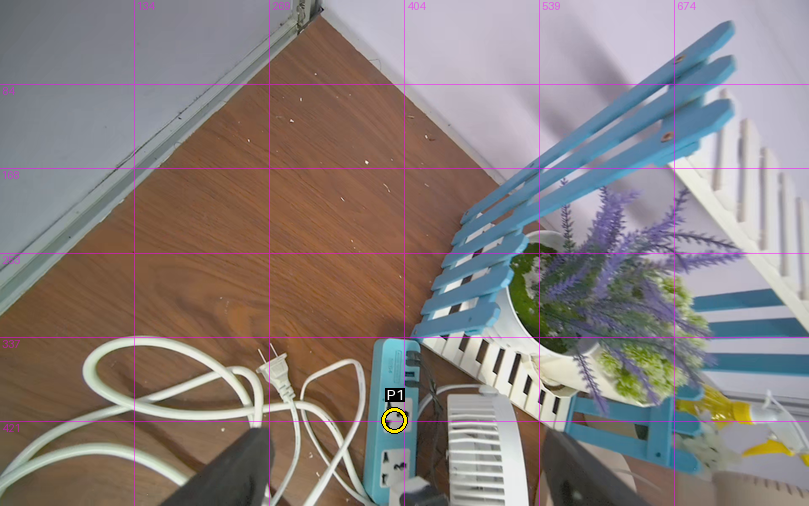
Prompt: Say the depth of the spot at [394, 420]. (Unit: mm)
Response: 313

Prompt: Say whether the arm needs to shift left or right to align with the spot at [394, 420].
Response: left

